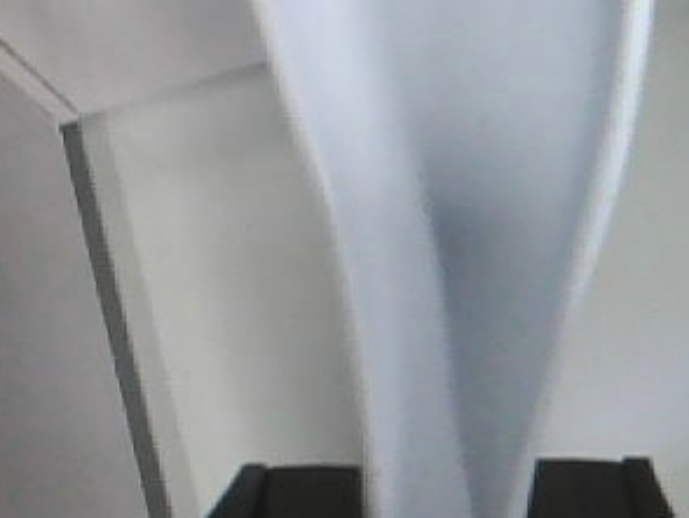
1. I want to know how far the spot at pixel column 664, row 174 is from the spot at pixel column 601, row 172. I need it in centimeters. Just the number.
110.3
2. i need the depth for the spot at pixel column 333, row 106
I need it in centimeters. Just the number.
11.5
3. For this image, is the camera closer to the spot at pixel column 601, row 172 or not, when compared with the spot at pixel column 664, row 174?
Yes
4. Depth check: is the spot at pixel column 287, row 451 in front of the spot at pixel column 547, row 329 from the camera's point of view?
No
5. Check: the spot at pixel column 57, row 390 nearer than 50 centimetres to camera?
No
